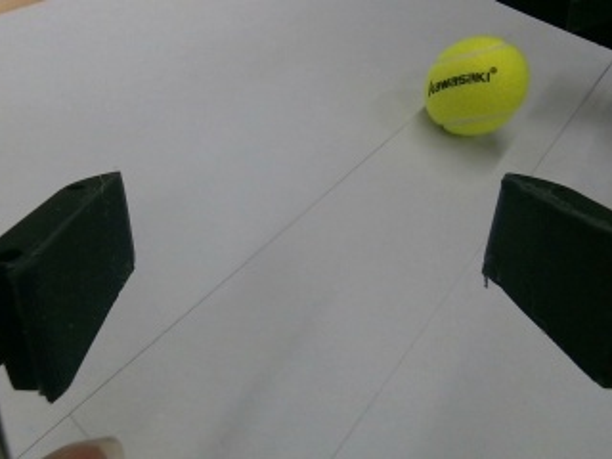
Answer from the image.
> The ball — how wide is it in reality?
64 mm
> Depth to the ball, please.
266 mm
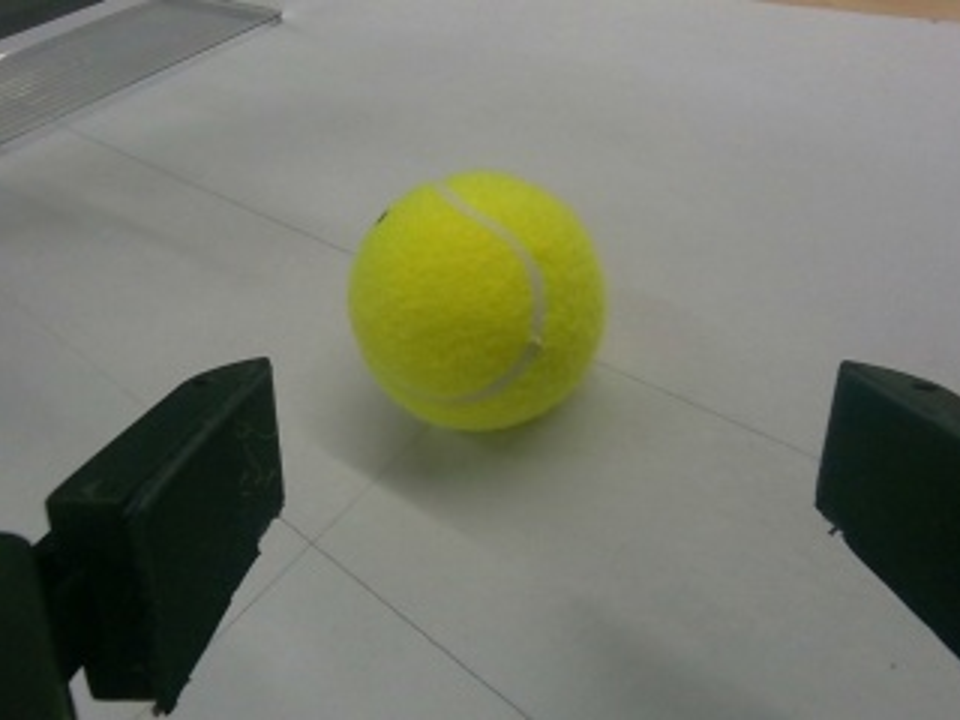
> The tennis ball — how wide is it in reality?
62 mm
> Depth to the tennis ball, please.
142 mm
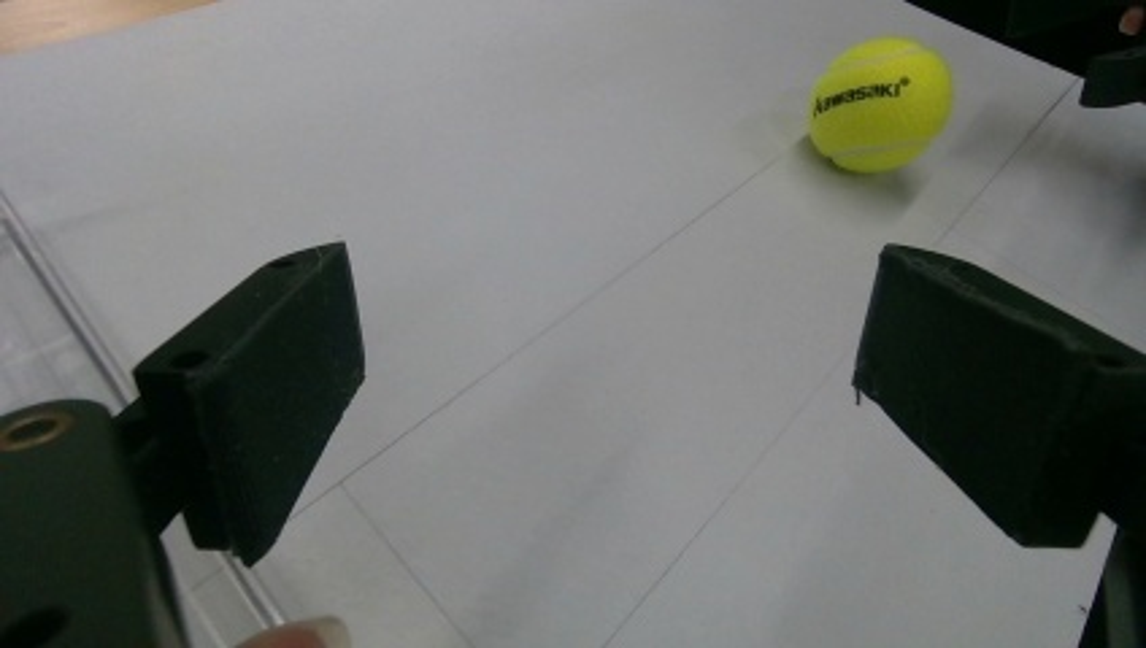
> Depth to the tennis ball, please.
280 mm
